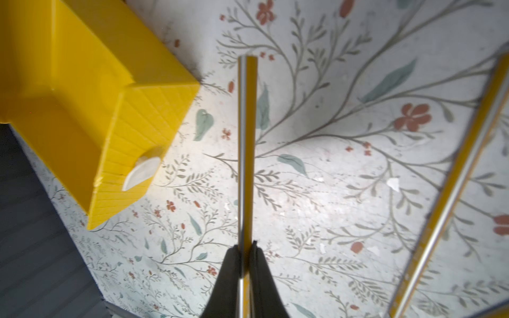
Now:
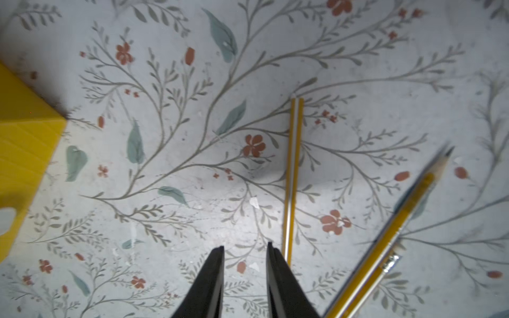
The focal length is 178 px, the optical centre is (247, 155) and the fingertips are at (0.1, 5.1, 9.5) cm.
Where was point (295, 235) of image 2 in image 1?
[444, 229]
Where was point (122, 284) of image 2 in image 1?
[228, 233]
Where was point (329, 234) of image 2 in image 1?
[503, 239]
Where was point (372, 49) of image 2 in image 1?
out of view
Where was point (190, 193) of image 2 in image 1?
[313, 164]
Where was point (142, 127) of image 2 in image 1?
[272, 93]
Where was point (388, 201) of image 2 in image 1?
out of view
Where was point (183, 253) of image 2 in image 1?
[292, 220]
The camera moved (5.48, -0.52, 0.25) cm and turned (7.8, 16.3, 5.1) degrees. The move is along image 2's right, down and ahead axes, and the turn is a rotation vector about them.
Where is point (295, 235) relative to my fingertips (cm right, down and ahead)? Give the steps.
Match in image 1: (444, 229)
Lens distortion: small
With the camera's turn undone = (444, 229) rotated by (-7.8, -16.3, -5.1) degrees = (368, 225)
Parallax in x = 368 − 295 = 73 px
Pixels from centre = 368 − 247 = 121 px
Depth = (focal length × move right − pixels from centre × move ahead) ÷ parallax = (178 × 5.48 − 121 × 0.25) ÷ 73 = (975.44 − 30.25) ÷ 73 = 945.19 ÷ 73 = 12.9 cm
Right of the camera ≈ 3.5 cm
Down from the camera ≈ 5.4 cm
Offset = (right, down, depth) − fingertips = (3.5, 5.4, 12.9) − (0.1, 5.1, 9.5) = (3.4, 0.3, 3.4) cm
Would the fingertips close on that exact spot? no
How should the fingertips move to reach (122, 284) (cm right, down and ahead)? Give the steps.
Match in image 1: (228, 233)
Lens distortion: small
With the camera's turn undone = (228, 233) rotated by (-7.8, -16.3, -5.1) degrees = (180, 275)
Parallax in x = 180 − 122 = 58 px
Pixels from centre = 180 − 247 = -67 px
Depth = (focal length × move right − pixels from centre × move ahead) ÷ parallax = (178 × 5.48 − (-67) × 0.25) ÷ 58 = (975.44 − (-16.75)) ÷ 58 = 992.19 ÷ 58 = 17.1 cm
Right of the camera ≈ -12.0 cm
Down from the camera ≈ 11.5 cm
Offset = (right, down, depth) − fingertips = (-12.0, 11.5, 17.1) − (0.1, 5.1, 9.5) = (-12.1, 6.4, 7.6) cm
Would the fingertips close on that exact spot? no
